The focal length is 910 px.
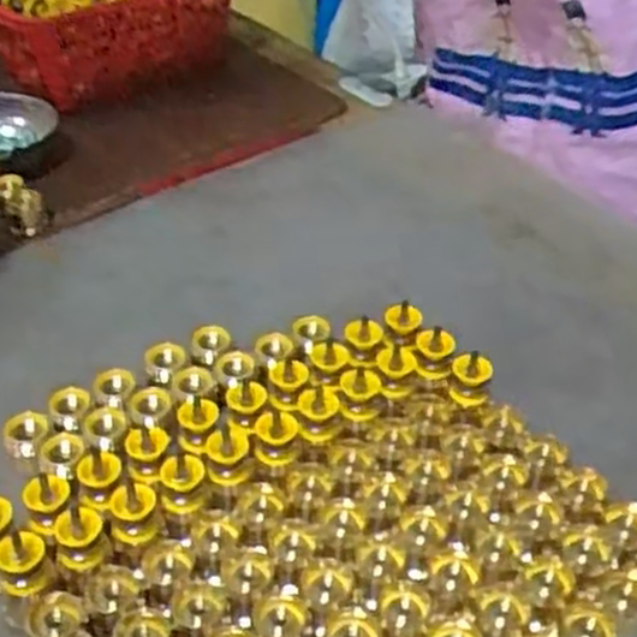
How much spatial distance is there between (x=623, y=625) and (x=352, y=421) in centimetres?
18.9

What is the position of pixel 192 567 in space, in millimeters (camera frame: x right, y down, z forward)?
(-68, 136, 496)

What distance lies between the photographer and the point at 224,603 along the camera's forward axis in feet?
1.569

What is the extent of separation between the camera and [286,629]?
0.468 meters

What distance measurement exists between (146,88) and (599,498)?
2.077 ft

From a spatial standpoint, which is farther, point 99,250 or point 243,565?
point 99,250

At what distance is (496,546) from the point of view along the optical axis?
51.2 centimetres

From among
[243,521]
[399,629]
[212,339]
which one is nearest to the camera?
[399,629]

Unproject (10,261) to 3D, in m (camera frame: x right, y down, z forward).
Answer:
(-0.247, -0.046, 0.725)

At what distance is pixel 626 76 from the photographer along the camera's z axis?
0.810 metres

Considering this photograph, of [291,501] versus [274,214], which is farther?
[274,214]

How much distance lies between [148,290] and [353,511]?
290 millimetres

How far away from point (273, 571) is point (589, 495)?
0.622ft

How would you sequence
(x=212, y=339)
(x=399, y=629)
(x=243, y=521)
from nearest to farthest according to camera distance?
(x=399, y=629)
(x=243, y=521)
(x=212, y=339)

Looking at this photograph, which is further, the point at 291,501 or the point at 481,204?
the point at 481,204

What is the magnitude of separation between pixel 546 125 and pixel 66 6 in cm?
47.6

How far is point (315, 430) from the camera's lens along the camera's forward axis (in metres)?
0.560

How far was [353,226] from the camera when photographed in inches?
30.75

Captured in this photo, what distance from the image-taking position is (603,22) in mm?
786

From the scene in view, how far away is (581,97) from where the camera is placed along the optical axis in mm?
817

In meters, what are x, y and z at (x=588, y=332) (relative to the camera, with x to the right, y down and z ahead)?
(0.203, 0.010, 0.694)

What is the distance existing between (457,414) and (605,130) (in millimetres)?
368

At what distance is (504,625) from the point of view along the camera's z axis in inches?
18.61
